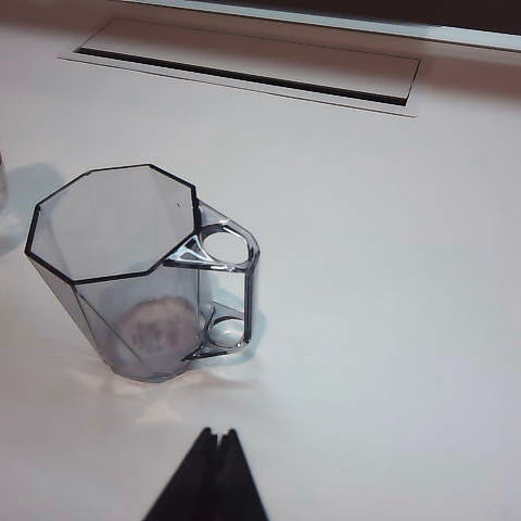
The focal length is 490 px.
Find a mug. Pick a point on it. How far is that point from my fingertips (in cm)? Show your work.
Where the fingertips would meet: at (221, 451), depth ≈ 9.6 cm
Mug: at (115, 244), depth ≈ 27.6 cm
Ahead = object depth - fingertip depth = 27.6 - 9.6 = 18.0 cm
Right of the fingertips ≈ -7.6 cm
Down from the fingertips ≈ -4.5 cm
Distance = √(ahead² + right² + down²) = √(18.0² + (-7.6)² + (-4.5)²) = 20.1 cm
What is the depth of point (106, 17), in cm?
61.3
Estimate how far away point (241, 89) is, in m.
0.496
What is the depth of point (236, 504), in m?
0.078
